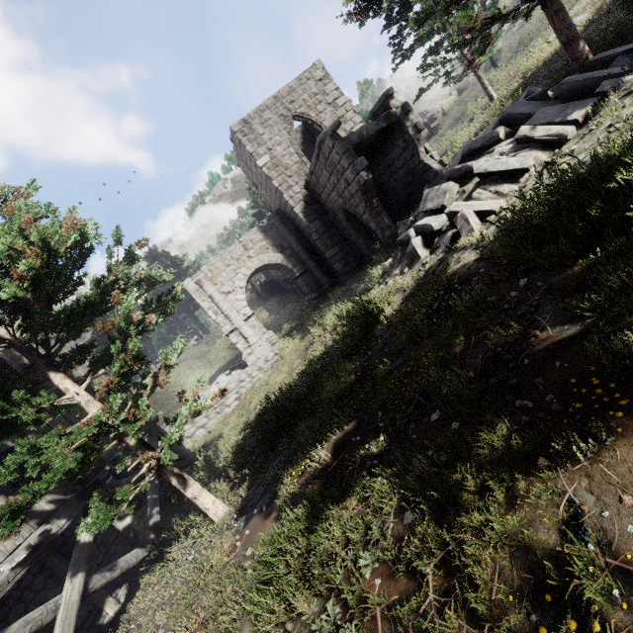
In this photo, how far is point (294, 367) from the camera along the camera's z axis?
43.0 feet

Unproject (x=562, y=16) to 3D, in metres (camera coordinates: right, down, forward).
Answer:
(5.72, -6.98, 7.36)

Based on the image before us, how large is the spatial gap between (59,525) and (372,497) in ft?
25.7

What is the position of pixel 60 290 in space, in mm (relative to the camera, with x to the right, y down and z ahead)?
(-4534, -465, 5613)

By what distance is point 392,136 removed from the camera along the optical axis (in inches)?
530

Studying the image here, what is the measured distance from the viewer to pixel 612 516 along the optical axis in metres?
1.67

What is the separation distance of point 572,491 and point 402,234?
30.4 feet

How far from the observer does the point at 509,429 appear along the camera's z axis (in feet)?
8.12

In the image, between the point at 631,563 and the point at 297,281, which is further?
the point at 297,281

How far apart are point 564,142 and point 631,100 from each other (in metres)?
1.04

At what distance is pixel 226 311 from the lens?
18188 mm

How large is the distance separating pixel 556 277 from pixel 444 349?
152 centimetres

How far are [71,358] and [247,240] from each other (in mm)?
12631

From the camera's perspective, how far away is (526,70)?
46.8ft

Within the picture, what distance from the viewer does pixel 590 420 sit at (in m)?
2.11

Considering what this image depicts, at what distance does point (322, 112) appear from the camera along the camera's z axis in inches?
655

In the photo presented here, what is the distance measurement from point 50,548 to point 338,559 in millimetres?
10257

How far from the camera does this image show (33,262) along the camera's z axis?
4566 mm

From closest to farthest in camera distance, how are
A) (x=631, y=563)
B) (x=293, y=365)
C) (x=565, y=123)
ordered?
(x=631, y=563) < (x=565, y=123) < (x=293, y=365)

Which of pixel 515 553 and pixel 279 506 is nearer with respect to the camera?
pixel 515 553

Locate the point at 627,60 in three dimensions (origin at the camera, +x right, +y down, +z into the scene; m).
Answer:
(6.28, -5.17, 6.39)

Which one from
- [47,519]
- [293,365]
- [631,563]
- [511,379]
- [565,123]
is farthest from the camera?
[293,365]

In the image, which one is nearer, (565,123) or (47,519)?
(565,123)
